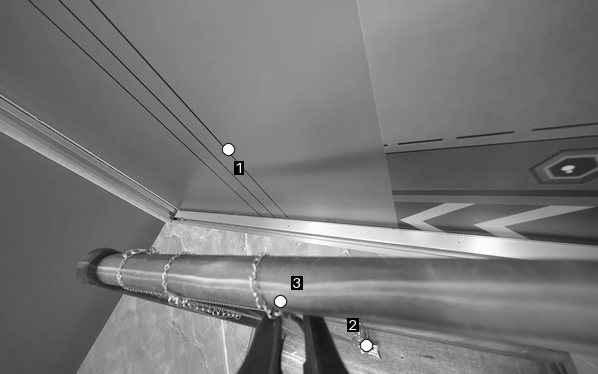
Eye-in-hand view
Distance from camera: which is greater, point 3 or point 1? Point 1 is further.
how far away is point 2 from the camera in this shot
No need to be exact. I'd estimate 25 centimetres.
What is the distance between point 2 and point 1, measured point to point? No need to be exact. About 29 centimetres, straight-line.
